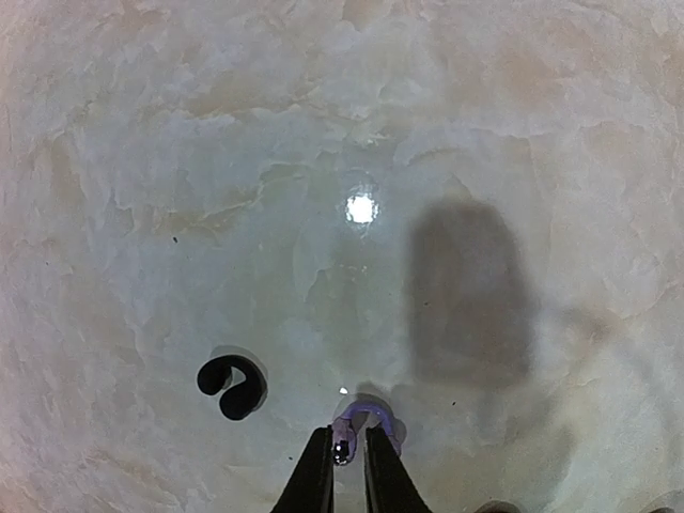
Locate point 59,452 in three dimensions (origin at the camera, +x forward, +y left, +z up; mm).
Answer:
(171, 195, -135)

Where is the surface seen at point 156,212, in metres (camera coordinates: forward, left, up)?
(0.144, 0.081, 0.019)

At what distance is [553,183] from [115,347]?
20.6 centimetres

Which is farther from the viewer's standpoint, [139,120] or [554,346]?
[139,120]

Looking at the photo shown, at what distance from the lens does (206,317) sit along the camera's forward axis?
0.466 feet

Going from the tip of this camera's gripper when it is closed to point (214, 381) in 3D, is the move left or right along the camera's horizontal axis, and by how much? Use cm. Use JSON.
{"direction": "left", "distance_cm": 5.3}

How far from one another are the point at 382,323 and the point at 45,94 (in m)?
0.237

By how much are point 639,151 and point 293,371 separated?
0.166 metres

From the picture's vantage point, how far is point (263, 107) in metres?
0.134

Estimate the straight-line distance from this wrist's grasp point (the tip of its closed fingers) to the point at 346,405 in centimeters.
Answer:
4.1

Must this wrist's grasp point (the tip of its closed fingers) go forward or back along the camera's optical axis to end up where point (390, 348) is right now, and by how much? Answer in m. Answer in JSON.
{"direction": "forward", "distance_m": 0.036}

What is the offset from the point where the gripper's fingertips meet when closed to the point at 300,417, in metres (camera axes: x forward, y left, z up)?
(0.044, 0.018, -0.013)

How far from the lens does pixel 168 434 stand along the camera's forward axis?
5.90 inches

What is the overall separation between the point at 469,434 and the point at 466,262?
6.8 cm

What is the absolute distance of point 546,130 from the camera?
0.380ft

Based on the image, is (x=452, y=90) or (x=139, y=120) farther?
(x=139, y=120)

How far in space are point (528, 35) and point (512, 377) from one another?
134 millimetres

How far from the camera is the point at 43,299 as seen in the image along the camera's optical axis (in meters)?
0.163

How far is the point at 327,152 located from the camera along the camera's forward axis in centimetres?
13.0

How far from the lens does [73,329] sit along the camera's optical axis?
0.520 feet

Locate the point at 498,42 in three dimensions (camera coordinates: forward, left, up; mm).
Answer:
(117, -61, 83)

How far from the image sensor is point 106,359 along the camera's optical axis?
0.507 feet

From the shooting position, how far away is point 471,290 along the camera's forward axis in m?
0.124

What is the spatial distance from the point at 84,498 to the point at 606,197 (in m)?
0.346
